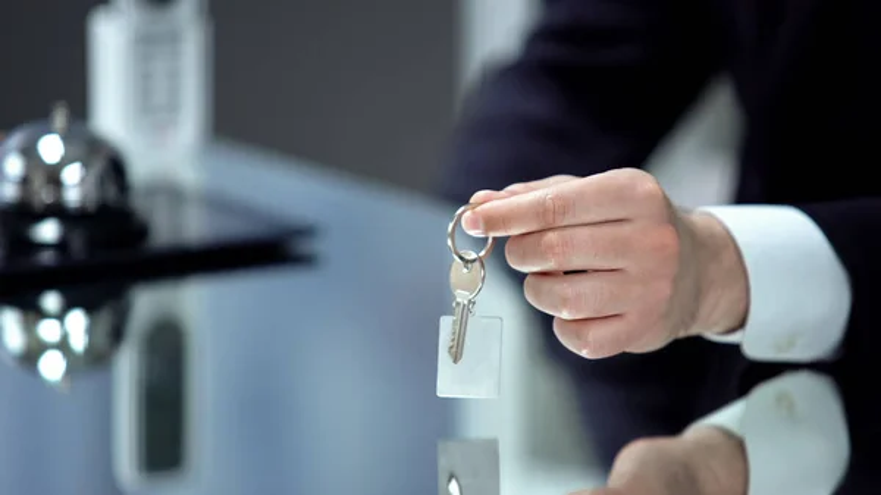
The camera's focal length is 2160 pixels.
<question>Could you tell me the width of the white shirt cuff at (787, 285)?
(A) 0.04 meters
(B) 0.17 meters
(C) 0.08 meters</question>
<answer>(C)</answer>
<question>How wide is the translucent key fob at (472, 360) from the gripper's point of view?
(A) 0.03 meters
(B) 0.06 meters</question>
<answer>(A)</answer>
<question>need width of the key ring at (452, 237)
Roughly is fine.</question>
<answer>0.02 meters</answer>
<question>Report the longest visible dimension of the silver key at (464, 298).
(A) 0.02 meters
(B) 0.01 meters
(C) 0.05 meters</question>
<answer>(C)</answer>
